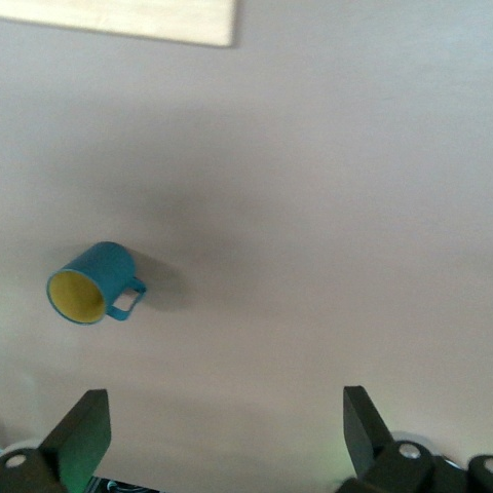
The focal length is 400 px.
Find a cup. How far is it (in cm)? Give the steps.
Position in the image: (84, 290)
Edges: (62, 316), (134, 265)
Span in the image = sqrt((134 - 62)**2 + (316 - 265)**2) = 88 px
Actual span ~ 11.4 cm
Depth = focal length * actual span / span in the image = 400 * 11.4 / 88 = 51.8 cm
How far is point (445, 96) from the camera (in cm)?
43.1
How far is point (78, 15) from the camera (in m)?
0.44
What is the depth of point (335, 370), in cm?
60.2
